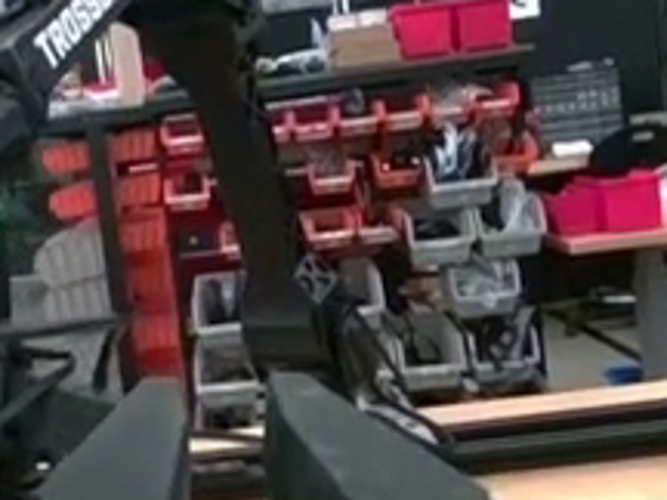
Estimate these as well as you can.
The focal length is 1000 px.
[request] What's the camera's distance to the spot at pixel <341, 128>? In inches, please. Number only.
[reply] 89.3
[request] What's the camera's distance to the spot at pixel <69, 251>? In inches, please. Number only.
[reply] 100.2
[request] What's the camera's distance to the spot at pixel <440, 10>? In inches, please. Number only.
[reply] 88.5
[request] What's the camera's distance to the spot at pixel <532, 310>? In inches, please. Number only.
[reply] 91.5
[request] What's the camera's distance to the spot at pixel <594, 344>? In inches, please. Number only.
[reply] 144.5
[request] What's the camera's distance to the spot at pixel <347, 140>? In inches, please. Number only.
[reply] 90.0
